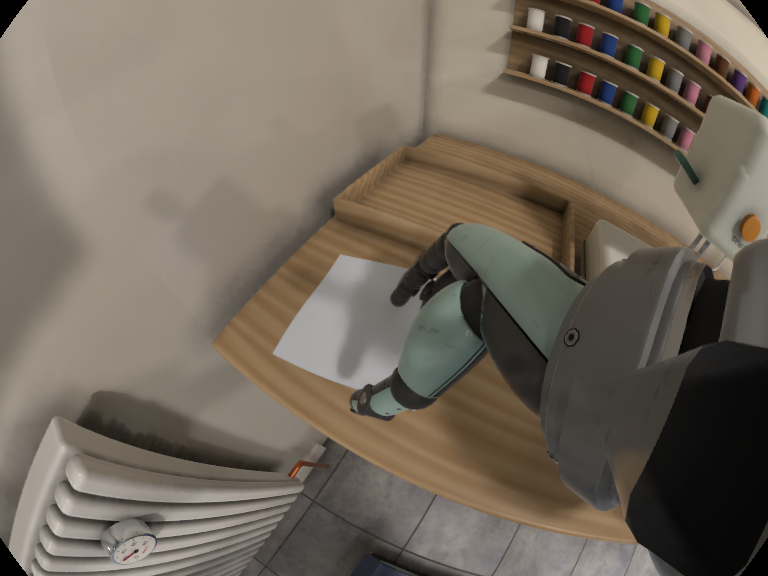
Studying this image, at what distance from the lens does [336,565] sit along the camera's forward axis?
579 millimetres

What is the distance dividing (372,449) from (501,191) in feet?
1.303

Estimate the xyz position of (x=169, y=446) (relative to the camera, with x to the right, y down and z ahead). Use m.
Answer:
(-0.284, 0.210, 0.243)

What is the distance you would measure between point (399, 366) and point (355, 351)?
5.48 inches

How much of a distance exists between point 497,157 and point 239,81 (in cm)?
49.0

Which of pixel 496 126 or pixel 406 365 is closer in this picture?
pixel 406 365

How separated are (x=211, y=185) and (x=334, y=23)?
9.63 inches

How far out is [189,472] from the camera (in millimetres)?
205

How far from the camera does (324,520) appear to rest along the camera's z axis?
27.07 inches

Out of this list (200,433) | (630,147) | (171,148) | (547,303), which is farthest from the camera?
(630,147)

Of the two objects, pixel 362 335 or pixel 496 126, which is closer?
pixel 362 335

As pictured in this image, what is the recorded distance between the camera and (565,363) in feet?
0.149

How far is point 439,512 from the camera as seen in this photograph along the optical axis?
706 millimetres

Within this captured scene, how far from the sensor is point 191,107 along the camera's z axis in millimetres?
153

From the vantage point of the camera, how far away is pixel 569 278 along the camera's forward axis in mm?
68

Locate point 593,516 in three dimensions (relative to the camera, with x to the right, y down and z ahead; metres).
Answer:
(0.182, 0.199, 0.130)

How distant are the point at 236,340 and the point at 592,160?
677 mm

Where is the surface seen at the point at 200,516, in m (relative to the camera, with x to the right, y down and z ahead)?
(-0.220, 0.273, 0.196)

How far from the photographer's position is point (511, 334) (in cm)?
6.5

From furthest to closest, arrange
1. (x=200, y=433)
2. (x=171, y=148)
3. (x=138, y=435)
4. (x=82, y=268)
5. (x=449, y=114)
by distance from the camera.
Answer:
(x=449, y=114) > (x=200, y=433) > (x=138, y=435) > (x=171, y=148) > (x=82, y=268)

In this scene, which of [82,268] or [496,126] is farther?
[496,126]

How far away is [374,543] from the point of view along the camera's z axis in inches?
25.15

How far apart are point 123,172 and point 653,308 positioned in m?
0.272
